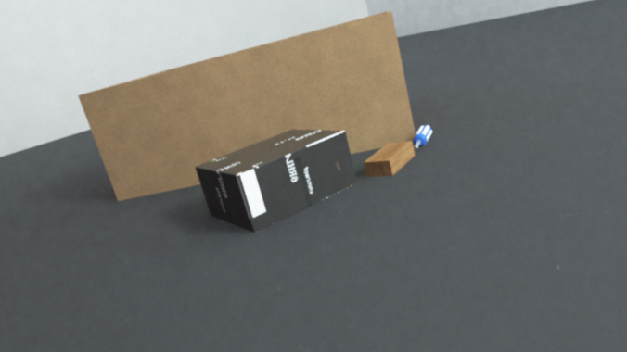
In this image, the screwdriver seen at (422,136) is behind the box seen at (276,177) by roughly 17 cm.
In this image, point (212,111) is behind point (251,207) by roughly 28 cm.
In this image, point (269,108) is behind point (127,247) by roughly 19 cm.
The nearer to the camera, of point (162,267) and the block seen at (389,159), is point (162,267).
The camera's distance to point (240,221) comes out to 67 cm.
The camera's distance to point (94,114) comes out to 95 cm.
